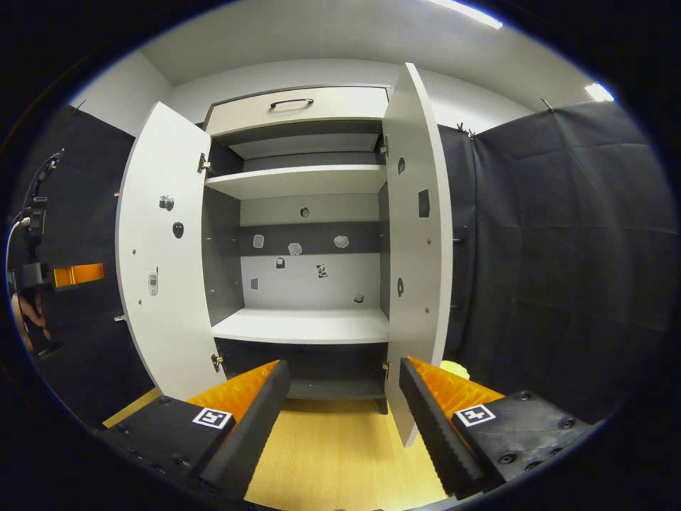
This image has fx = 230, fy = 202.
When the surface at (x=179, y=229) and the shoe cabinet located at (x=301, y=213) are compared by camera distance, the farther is the shoe cabinet located at (x=301, y=213).
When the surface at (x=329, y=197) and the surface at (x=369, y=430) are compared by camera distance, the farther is the surface at (x=329, y=197).
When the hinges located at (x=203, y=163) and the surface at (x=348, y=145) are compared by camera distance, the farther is the surface at (x=348, y=145).
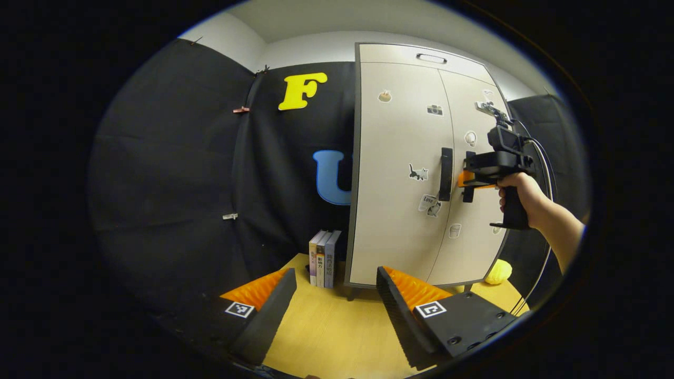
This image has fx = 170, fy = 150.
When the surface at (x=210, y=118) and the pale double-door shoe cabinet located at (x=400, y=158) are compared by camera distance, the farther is the surface at (x=210, y=118).
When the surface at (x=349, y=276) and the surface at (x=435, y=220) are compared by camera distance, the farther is the surface at (x=349, y=276).
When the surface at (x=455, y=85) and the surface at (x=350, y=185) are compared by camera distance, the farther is the surface at (x=350, y=185).
